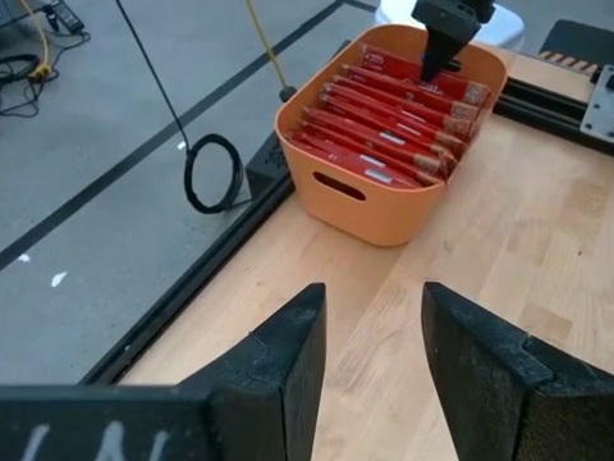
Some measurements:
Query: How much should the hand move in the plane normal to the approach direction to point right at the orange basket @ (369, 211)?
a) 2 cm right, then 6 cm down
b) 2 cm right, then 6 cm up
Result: a
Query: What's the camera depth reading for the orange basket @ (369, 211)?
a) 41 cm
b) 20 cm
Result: a
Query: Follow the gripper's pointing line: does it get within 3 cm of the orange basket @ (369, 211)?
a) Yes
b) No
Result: b
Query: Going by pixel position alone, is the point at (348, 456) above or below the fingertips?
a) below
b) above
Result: a
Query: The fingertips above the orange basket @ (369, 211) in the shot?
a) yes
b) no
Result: b
